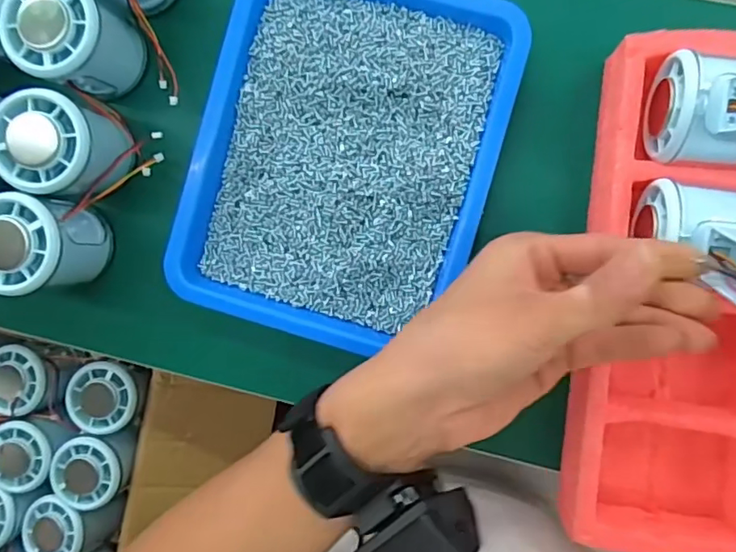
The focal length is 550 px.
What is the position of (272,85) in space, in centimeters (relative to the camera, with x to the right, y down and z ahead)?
(-5.7, -11.6, 33.0)

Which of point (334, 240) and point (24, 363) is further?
point (24, 363)

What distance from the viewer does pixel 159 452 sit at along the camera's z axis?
1.515ft

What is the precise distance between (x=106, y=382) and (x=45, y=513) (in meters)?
0.120

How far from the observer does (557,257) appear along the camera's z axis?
0.829ft

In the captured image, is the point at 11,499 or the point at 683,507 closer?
the point at 683,507

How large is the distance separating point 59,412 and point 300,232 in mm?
275

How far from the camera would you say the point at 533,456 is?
33.3 cm

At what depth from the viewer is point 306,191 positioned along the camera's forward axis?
1.092 ft

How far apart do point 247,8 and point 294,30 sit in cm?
3.0

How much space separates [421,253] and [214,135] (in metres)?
0.144

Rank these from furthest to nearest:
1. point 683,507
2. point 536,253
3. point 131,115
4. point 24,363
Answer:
point 24,363
point 131,115
point 683,507
point 536,253

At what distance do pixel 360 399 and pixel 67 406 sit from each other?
1.045 feet

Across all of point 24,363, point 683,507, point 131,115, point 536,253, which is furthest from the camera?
point 24,363

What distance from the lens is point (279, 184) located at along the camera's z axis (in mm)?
338

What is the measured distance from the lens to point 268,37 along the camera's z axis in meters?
0.326

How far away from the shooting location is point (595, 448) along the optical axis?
0.290 metres

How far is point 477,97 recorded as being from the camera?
312 mm

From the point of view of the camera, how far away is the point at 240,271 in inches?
13.59

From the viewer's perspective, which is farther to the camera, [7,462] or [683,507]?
[7,462]

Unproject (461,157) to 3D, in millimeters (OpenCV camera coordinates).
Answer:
(55, -69, 311)

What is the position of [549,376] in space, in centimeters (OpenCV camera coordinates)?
(8.8, 4.8, 26.3)

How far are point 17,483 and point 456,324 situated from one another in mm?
419
